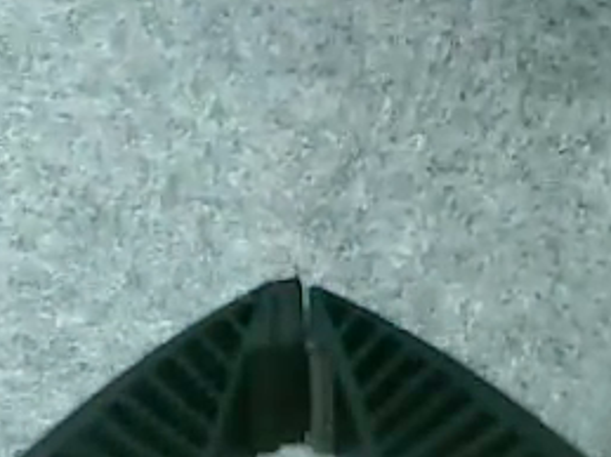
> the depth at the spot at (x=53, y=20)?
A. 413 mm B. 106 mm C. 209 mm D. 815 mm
C
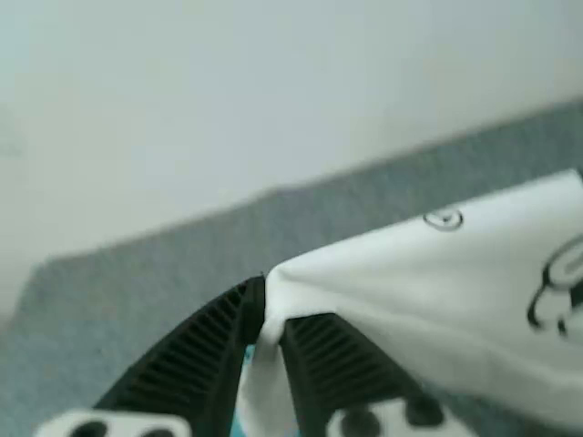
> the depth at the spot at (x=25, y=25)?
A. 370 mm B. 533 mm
A
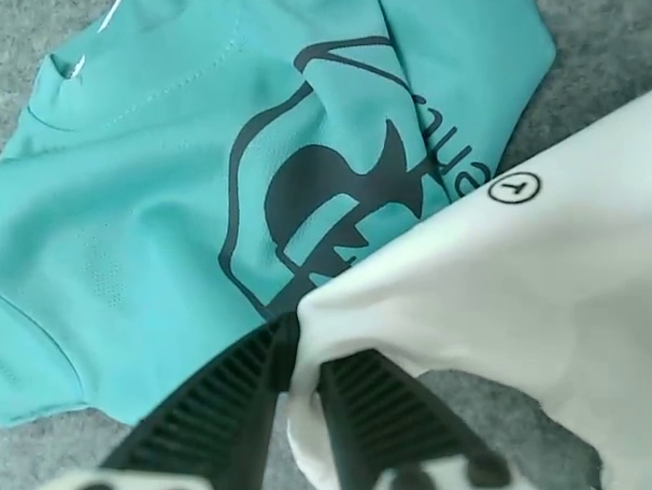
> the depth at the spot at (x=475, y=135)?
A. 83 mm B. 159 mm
B
